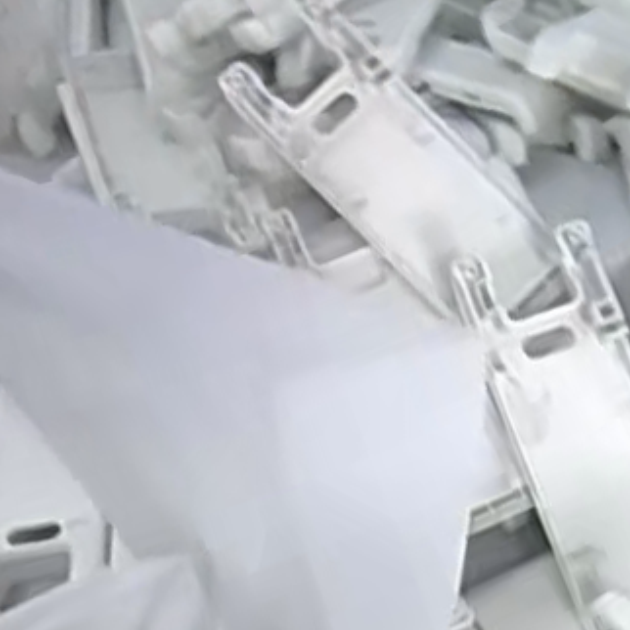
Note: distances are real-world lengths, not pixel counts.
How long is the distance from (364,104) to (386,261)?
4.4 centimetres

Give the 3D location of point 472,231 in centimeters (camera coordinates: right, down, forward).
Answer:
(4.4, -2.3, 34.2)

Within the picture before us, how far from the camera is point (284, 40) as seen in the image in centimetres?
37.1

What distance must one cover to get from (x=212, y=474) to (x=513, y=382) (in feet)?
0.27

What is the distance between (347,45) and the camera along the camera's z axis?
347 millimetres

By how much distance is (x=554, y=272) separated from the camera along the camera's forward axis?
0.33 metres

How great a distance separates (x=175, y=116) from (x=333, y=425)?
0.436 ft

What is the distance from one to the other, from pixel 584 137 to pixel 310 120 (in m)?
0.10

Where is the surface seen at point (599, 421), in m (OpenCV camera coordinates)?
(0.075, 0.028, 0.320)

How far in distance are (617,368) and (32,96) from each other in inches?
9.60

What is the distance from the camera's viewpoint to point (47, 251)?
12.45 inches

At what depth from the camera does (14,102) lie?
46.2cm

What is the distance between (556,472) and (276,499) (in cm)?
8.0

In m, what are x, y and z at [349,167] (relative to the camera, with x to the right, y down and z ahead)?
(0.010, -0.041, 0.345)

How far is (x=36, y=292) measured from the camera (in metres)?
0.33

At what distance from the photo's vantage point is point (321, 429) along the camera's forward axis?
0.891ft

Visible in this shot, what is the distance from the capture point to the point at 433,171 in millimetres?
344

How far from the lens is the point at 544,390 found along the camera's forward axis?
324mm
